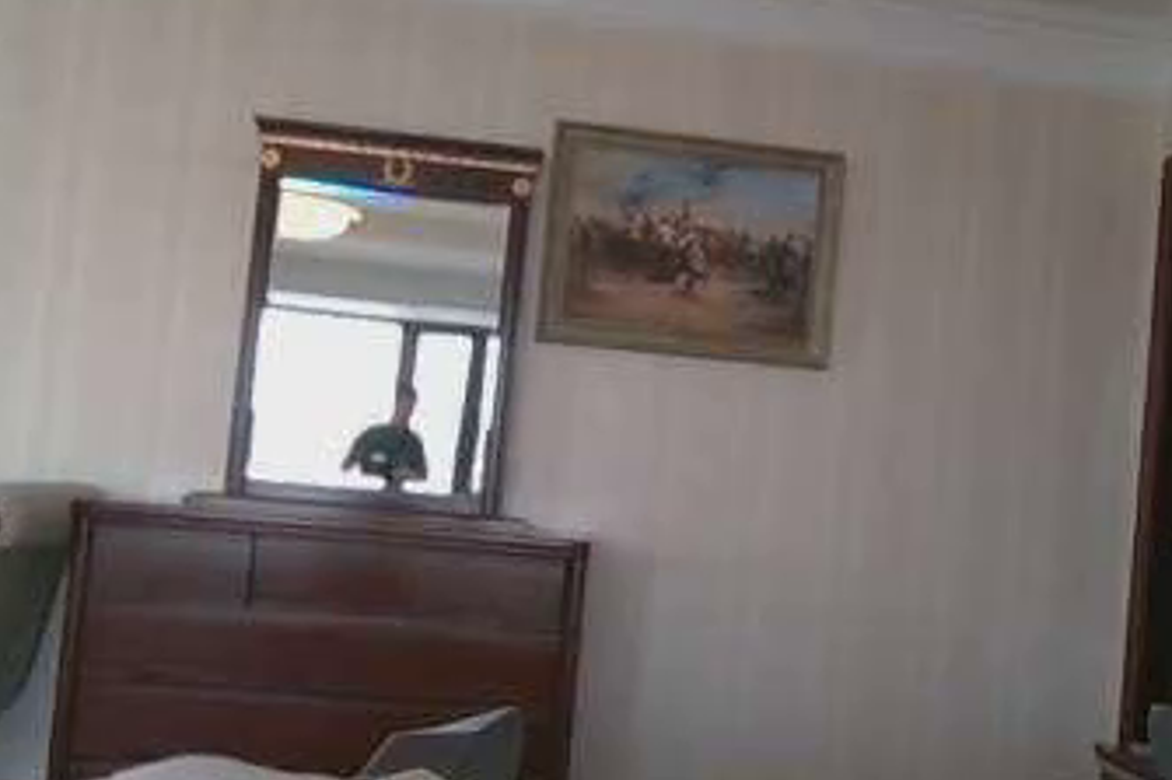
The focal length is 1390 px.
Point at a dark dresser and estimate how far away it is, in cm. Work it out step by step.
Pixel: (323, 652)
Edges: (62, 641), (579, 644)
Span in pixels = √((579 - 62)² + (644 - 641)²) = 517 px
Real span ≈ 110.3 cm
Depth = focal length × real span / span in pixels = 1390 × 110.3 / 517 = 296.6 cm
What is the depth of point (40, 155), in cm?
338.5
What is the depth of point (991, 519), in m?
3.736
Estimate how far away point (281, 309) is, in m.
3.430
